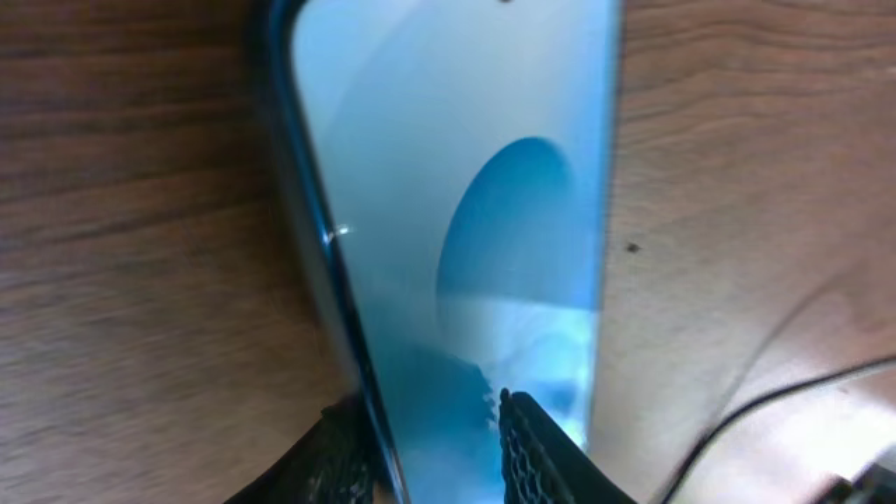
| EE-frame delta to the phone at <440, 105> | 0.00 m to the left, 0.06 m up, 0.02 m forward. |
